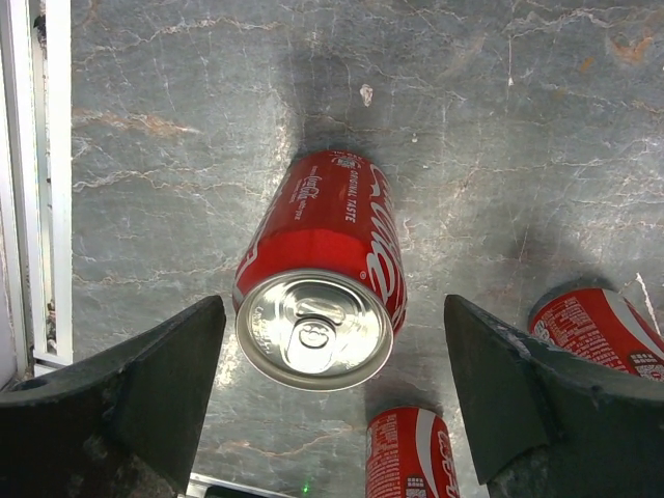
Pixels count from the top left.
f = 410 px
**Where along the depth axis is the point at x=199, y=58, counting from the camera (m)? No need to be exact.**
0.20 m.

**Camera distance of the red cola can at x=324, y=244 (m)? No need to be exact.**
0.13 m.

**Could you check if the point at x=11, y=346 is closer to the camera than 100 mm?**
No.

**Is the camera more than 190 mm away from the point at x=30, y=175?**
Yes.

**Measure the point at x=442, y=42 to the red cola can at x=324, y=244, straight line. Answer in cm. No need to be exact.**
13 cm.

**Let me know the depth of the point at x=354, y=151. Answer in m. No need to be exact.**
0.22 m.

